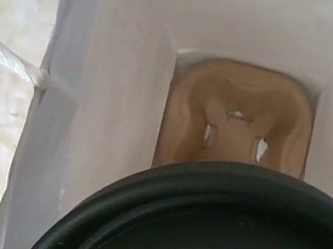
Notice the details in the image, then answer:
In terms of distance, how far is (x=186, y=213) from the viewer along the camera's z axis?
8.6 centimetres

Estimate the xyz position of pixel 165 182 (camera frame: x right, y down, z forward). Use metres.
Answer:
(0.000, 0.011, 0.086)

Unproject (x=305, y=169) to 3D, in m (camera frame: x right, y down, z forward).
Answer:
(0.097, 0.031, 0.327)

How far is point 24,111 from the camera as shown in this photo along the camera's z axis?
16.09 inches

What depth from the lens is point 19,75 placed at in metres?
0.41

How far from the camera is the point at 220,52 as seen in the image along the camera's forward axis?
1.096 ft

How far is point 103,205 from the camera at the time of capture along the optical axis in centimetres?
8.8

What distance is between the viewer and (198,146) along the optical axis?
1.215 ft

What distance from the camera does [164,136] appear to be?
0.35 m

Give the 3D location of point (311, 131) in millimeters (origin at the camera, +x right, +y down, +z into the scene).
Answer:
(103, 5, 335)

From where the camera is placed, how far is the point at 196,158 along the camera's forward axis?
14.59 inches

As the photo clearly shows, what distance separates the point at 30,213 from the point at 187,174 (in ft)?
0.31

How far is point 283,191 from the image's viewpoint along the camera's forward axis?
0.08 meters

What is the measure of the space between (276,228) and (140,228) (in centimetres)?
2.4
